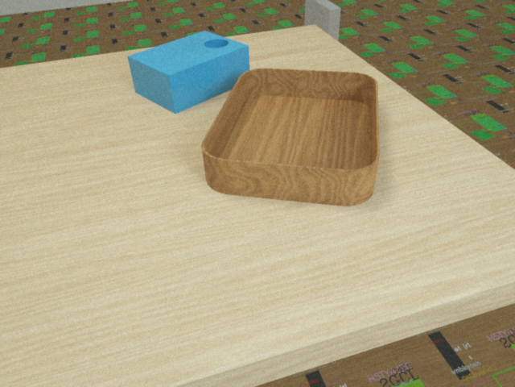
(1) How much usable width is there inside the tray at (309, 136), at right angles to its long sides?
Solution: 13.8 centimeters
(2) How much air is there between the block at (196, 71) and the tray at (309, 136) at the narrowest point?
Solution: 3.4 centimeters
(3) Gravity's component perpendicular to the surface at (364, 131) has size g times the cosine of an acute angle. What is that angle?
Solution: 0 degrees
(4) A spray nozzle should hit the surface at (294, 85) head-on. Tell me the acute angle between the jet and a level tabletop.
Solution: 0 degrees
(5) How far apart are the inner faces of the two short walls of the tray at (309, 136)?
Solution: 17.7 centimeters
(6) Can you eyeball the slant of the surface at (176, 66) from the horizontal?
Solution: 0 degrees
